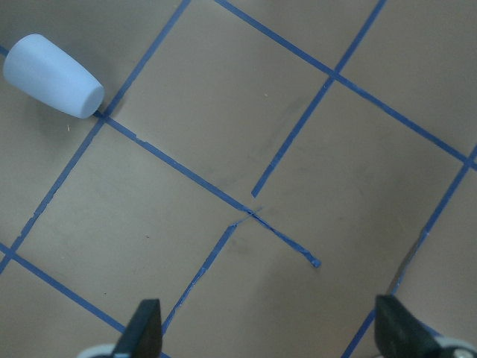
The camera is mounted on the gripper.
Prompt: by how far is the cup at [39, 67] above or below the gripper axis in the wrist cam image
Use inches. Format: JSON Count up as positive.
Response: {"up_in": 6.7}

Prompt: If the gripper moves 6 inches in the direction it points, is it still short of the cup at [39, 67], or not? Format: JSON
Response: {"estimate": true}

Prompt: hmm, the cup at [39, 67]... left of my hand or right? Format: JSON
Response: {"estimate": "left"}

